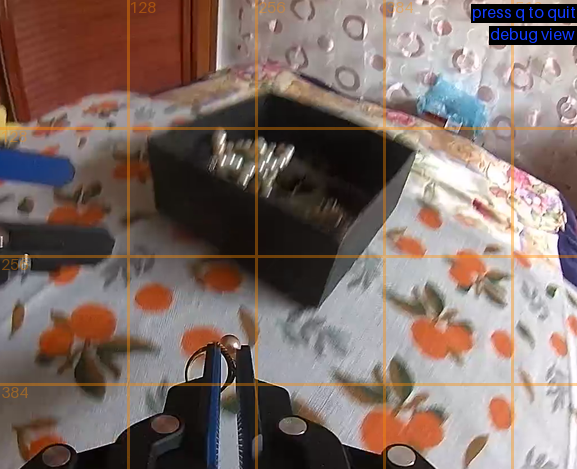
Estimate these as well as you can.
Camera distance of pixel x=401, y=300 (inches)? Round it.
8

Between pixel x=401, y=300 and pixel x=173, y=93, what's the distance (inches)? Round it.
41

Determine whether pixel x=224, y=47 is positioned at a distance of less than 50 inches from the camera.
No.

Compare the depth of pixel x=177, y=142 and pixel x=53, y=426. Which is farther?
pixel x=177, y=142

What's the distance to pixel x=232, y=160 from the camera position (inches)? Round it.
9

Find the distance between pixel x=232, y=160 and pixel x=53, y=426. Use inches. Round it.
7

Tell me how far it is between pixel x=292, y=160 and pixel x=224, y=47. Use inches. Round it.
87

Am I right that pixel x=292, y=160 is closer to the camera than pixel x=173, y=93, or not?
Yes.

